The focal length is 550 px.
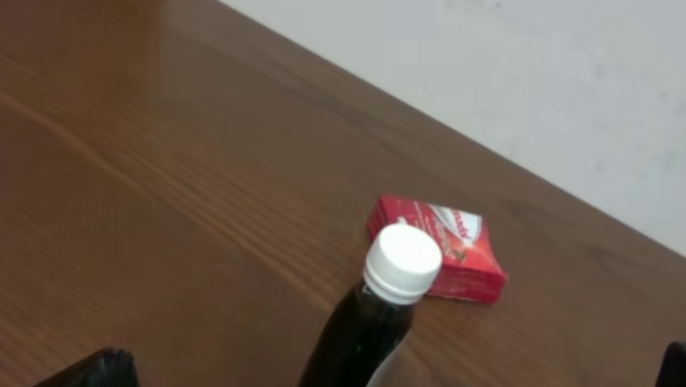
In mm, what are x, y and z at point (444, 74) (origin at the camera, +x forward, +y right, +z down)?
(619, 118, -136)

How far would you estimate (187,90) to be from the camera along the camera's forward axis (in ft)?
1.652

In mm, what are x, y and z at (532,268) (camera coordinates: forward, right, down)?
(455, 161, 64)

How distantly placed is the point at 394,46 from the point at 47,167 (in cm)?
39.9

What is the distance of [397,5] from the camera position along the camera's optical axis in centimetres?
61.3

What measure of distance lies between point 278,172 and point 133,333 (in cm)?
19.0

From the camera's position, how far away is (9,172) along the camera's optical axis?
34.9 centimetres

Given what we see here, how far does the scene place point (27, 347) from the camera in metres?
0.263

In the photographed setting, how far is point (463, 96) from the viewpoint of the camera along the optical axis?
61.9cm

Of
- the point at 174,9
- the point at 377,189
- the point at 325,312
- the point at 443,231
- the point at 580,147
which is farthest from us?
the point at 174,9

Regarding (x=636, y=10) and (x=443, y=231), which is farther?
(x=636, y=10)

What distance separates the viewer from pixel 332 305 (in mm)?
346

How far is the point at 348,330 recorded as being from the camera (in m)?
0.235

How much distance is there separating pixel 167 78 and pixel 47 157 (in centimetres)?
16.4

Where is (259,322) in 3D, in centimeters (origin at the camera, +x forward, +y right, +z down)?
(31.7, -4.6, 7.3)

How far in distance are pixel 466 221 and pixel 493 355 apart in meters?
0.103

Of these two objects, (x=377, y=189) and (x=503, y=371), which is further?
(x=377, y=189)

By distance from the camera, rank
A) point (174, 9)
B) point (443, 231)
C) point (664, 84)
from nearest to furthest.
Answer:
point (443, 231) < point (664, 84) < point (174, 9)

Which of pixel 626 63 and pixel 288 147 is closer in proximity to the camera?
pixel 288 147

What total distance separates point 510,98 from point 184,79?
34.2 centimetres

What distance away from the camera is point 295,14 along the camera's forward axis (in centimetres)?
67.8

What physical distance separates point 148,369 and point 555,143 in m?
0.478

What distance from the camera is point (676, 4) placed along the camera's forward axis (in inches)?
19.17
